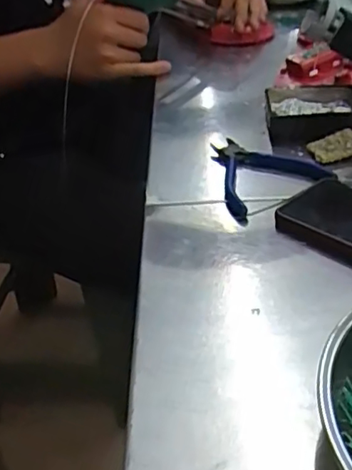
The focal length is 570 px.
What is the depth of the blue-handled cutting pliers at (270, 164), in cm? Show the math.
Edge pixels: (232, 217), (328, 170)
True size across the view ≈ 9.7 cm
Size in pixels = √((328 - 232)² + (217 - 170)²) = 107 px
Distance = focal length × true size / size in pixels = 570 × 9.7 / 107 = 51.7 cm
